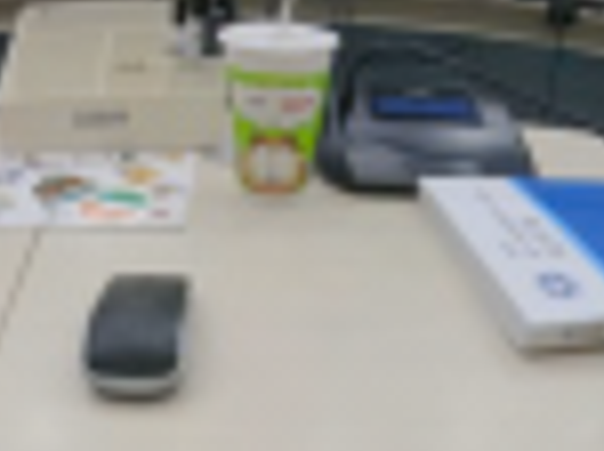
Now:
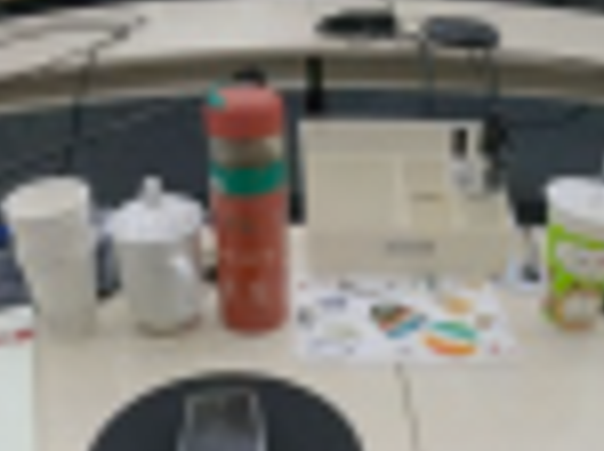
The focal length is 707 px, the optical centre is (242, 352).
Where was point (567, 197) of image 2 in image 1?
[248, 35]
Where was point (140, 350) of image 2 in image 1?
out of view
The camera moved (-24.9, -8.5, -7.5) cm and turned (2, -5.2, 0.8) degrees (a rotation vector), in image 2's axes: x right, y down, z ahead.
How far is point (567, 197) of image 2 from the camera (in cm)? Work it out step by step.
In image 1: (248, 35)
Lens distortion: too large to triangulate
Depth: about 58.1 cm
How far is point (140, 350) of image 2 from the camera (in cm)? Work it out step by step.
In image 1: out of view, so can't triangulate
Depth: about 65.7 cm
